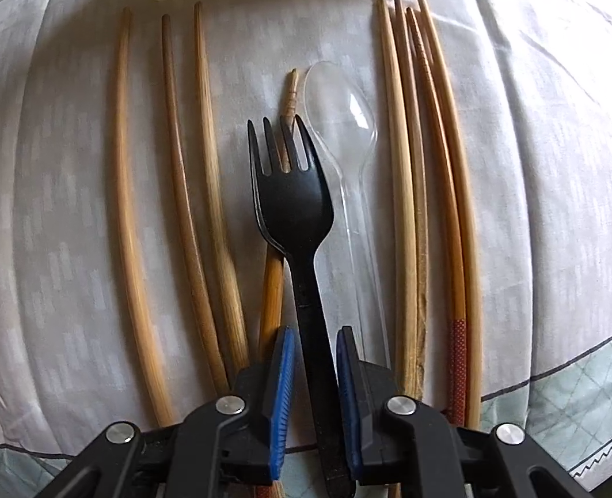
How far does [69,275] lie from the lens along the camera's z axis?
125mm

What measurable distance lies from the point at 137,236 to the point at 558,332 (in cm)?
20.2

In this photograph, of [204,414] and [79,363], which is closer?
[204,414]

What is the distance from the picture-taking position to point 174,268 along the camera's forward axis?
130 mm

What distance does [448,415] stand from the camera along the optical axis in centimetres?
13.7

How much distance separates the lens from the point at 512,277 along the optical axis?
14.2cm

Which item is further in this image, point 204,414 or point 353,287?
point 353,287

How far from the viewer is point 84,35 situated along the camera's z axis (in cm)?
12.7

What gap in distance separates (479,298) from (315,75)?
11.7 centimetres

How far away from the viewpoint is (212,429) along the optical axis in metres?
0.07

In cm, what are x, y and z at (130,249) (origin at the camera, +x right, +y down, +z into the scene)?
(-6.8, 0.0, 12.6)

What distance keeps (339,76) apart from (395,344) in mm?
114

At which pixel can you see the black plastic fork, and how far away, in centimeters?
[295, 219], 12.1 centimeters

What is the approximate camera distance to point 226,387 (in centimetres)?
12.9

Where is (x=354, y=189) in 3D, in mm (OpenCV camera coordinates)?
(19, -23, 137)

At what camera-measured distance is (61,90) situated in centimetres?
12.6

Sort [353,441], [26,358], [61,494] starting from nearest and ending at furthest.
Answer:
[61,494]
[353,441]
[26,358]

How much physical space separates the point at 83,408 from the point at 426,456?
0.14 meters
